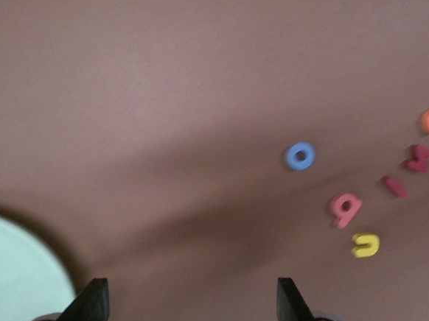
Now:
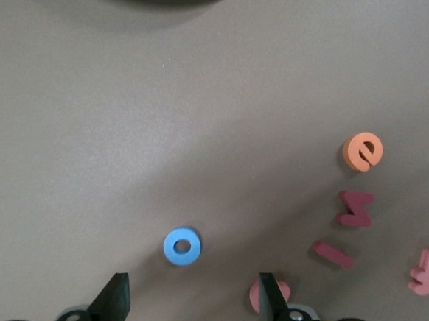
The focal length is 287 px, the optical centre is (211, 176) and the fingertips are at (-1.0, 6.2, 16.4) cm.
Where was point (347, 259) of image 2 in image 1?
[404, 191]
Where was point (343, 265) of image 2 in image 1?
[399, 195]
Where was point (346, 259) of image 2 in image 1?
[404, 191]
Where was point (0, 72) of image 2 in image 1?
out of view
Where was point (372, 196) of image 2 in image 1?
out of view
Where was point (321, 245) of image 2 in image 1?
[387, 179]
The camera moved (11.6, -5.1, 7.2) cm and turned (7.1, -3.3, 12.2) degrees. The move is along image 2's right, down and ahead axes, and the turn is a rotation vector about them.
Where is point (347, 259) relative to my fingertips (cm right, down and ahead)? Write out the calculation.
Same point in image 1: (404, 191)
Lens distortion: small
Without the rotation = (404, 191) rotated by (-7.1, 3.3, -12.2) degrees = (433, 183)
Parallax in x = 433 - 347 = 86 px
Pixels from centre = 433 - 211 = 222 px
Depth = (focal length × move right - pixels from centre × move ahead) / parallax = (287 × 11.6 - 222 × 7.2) / 86 = (3329.2 - 1598.4) / 86 = 1730.8 / 86 = 20.1 cm
Right of the camera = (x - centre x) × depth / focal length = (347 - 211) × 20.1 / 287 = 9.5 cm
Down from the camera = (y - centre y) × depth / focal length = (259 - 176) × 20.1 / 287 = 5.8 cm
From the fingertips = (right, down, depth) - fingertips = (9.5, 5.8, 20.1) - (-1.0, 6.2, 16.4) = (10.5, -0.4, 3.7) cm
Between the fingers? no
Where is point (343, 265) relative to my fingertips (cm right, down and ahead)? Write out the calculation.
Same point in image 1: (399, 195)
Lens distortion: small
Without the rotation = (399, 195) rotated by (-7.1, 3.3, -12.2) degrees = (429, 188)
Parallax in x = 429 - 343 = 86 px
Pixels from centre = 429 - 211 = 218 px
Depth = (focal length × move right - pixels from centre × move ahead) / parallax = (287 × 11.6 - 218 × 7.2) / 86 = (3329.2 - 1569.6) / 86 = 1759.6 / 86 = 20.5 cm
Right of the camera = (x - centre x) × depth / focal length = (343 - 211) × 20.5 / 287 = 9.4 cm
Down from the camera = (y - centre y) × depth / focal length = (265 - 176) × 20.5 / 287 = 6.4 cm
From the fingertips = (right, down, depth) - fingertips = (9.4, 6.4, 20.5) - (-1.0, 6.2, 16.4) = (10.4, 0.2, 4.1) cm
Between the fingers? no
